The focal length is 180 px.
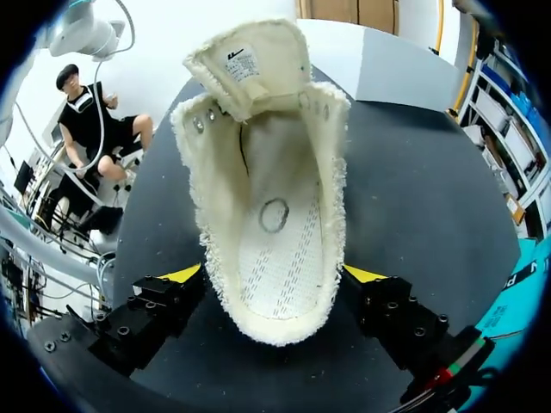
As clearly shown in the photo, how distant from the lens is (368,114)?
0.771 ft

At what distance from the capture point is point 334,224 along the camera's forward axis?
0.09 meters

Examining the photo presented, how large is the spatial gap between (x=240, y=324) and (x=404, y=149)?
0.26 metres

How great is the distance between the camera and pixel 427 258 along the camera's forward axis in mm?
120

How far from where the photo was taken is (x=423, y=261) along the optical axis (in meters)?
0.12

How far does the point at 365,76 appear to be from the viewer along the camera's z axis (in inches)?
8.48

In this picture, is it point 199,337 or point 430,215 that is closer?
point 199,337

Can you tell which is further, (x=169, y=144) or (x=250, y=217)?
(x=169, y=144)

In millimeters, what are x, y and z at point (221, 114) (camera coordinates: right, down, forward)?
(-41, -69, 123)

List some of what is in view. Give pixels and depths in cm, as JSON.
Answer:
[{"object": "shoe", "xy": [271, 164], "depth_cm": 17.8}]

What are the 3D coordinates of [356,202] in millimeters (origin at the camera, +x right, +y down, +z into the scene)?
(76, -1, 158)

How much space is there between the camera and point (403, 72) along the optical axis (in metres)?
0.20

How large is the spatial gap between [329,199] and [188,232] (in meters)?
0.13

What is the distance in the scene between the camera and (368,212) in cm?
15.2

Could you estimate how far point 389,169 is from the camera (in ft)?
0.57

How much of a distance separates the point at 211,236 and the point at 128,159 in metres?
2.16

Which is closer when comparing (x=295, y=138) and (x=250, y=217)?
(x=250, y=217)

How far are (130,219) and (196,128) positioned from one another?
16.6 cm
